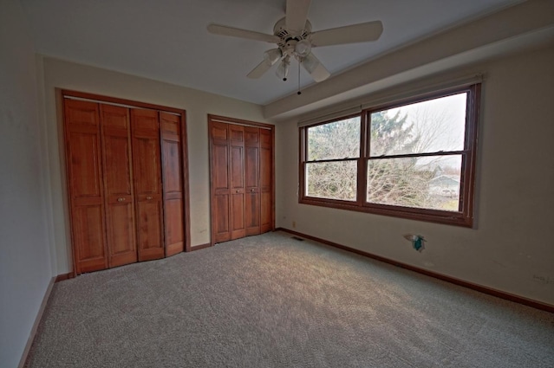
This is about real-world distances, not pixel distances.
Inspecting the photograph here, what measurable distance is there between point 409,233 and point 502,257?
0.82m

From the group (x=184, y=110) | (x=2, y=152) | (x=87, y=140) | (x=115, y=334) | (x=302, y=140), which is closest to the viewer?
(x=2, y=152)

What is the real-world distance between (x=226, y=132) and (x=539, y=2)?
3.63 m

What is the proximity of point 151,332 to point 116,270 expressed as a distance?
1499 mm

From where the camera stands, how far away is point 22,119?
1.75 metres

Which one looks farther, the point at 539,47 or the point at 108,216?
the point at 108,216

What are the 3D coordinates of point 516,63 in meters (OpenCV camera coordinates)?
(2.21, -1.12, 2.01)

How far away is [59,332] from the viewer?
1670 millimetres

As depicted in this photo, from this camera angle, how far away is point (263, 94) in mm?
3665

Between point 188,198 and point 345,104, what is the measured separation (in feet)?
9.32

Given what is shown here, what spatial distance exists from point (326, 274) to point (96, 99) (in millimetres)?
3544

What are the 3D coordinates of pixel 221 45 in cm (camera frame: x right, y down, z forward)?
(-57, -141, 219)

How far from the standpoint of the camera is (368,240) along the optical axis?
3.15 meters

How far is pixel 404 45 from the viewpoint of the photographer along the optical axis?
223 centimetres

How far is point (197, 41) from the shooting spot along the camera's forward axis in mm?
2123

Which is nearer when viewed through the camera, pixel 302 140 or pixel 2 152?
pixel 2 152

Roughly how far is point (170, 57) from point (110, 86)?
38.4 inches

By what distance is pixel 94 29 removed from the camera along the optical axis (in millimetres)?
1956

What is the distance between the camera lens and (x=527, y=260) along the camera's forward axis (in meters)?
2.00

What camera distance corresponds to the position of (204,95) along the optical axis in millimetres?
3500

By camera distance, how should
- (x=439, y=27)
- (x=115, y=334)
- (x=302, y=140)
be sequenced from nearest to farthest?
(x=115, y=334)
(x=439, y=27)
(x=302, y=140)

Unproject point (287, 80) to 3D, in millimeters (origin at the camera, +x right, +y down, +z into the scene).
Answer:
(145, -1467, 3079)

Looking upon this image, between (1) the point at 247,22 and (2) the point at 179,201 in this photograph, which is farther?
(2) the point at 179,201
